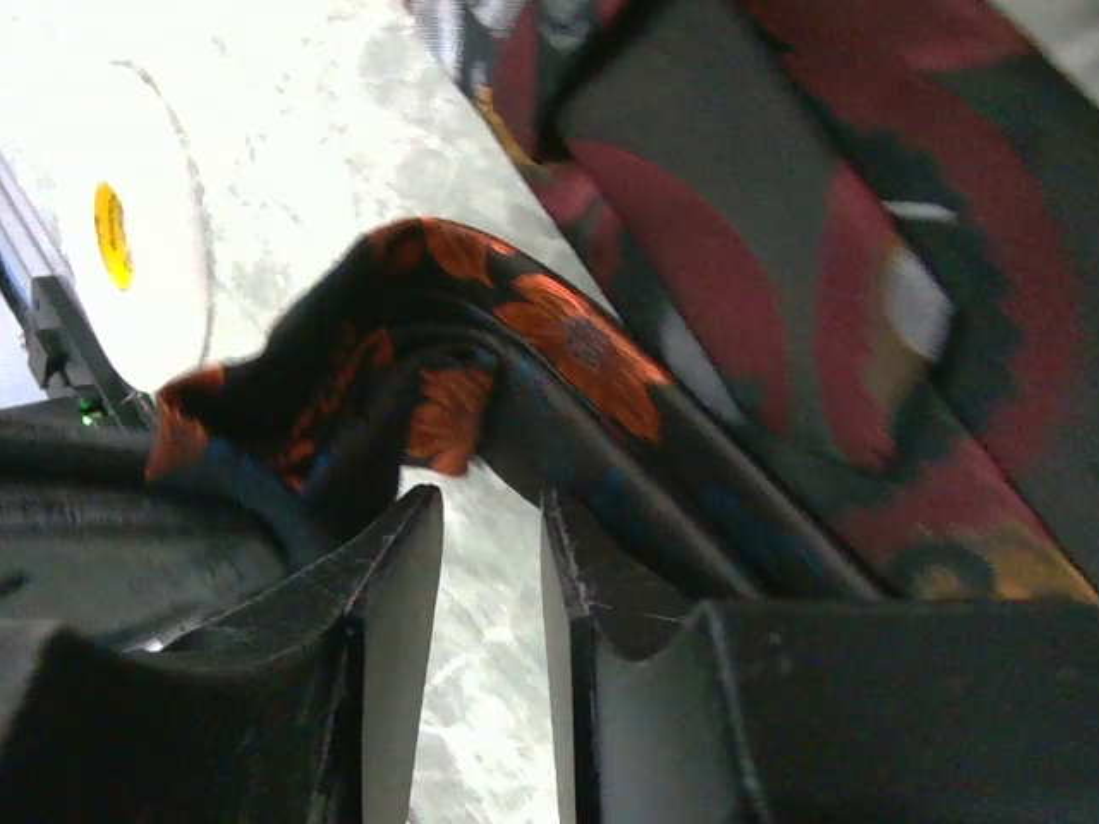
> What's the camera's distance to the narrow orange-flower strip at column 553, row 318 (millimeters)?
137 millimeters
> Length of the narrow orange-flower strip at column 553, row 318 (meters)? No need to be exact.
0.04 meters
